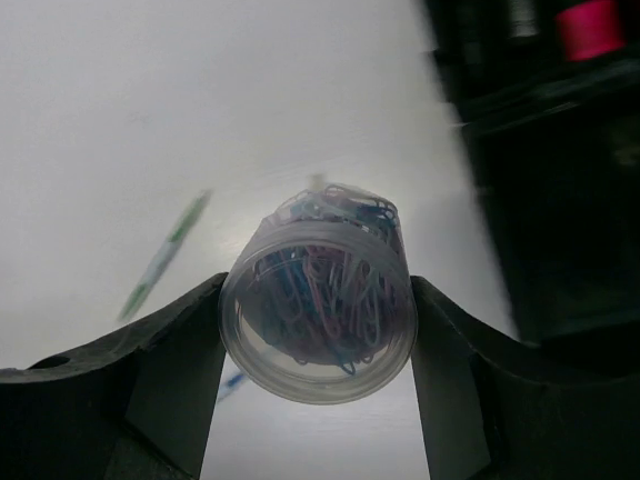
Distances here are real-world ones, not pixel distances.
(1) How far do you reckon the spot at [346, 265] is from the spot at [170, 153]? A rough figure will do. Use a full sentence.
Solution: Taking depth into account, the spot at [346, 265] and the spot at [170, 153] are 12 inches apart.
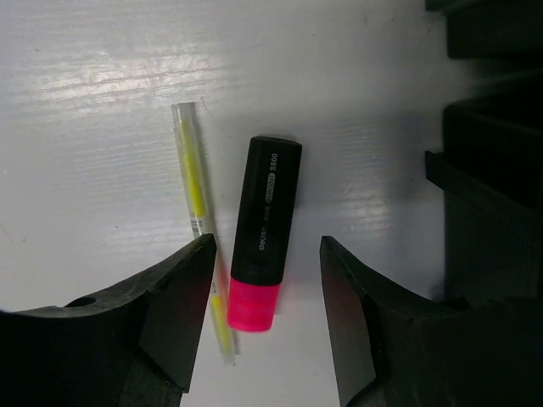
(2) How far do you reckon the spot at [443, 201] is from the spot at [112, 145]? A rough figure will do. Use a full sentence.
Solution: Taking depth into account, the spot at [443, 201] and the spot at [112, 145] are 7 inches apart.
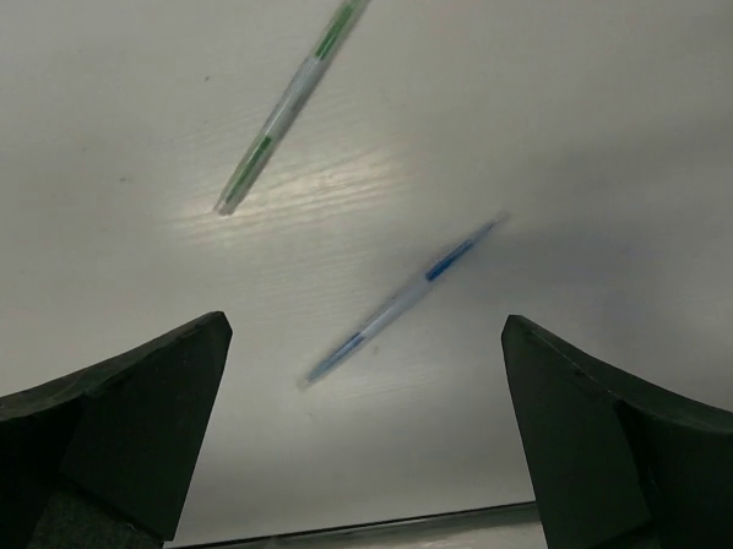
(3) How far do you reckon the spot at [318, 362] is from the spot at [43, 0]? A rough figure will do. Use a full sentence.
Solution: Taking depth into account, the spot at [318, 362] and the spot at [43, 0] are 10 inches apart.
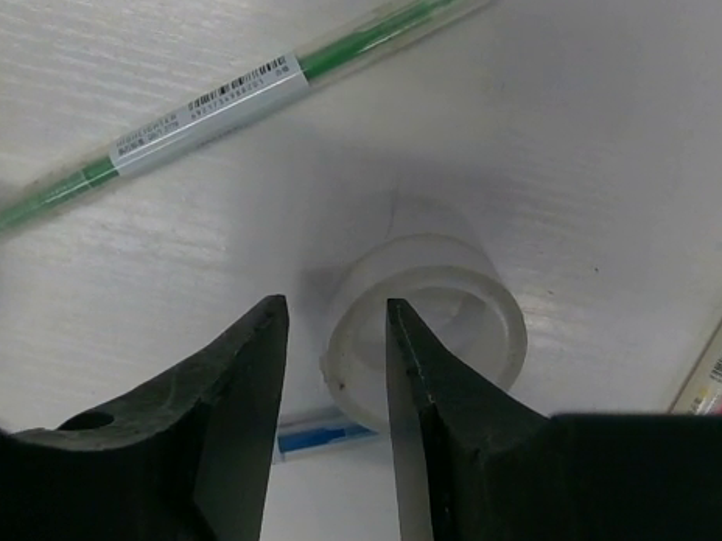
(4) How far do you reckon the spot at [691, 243] is from the spot at [140, 403]? A rough figure will do. Use a full sentence.
Solution: Taking depth into account, the spot at [691, 243] and the spot at [140, 403] are 6 inches apart.
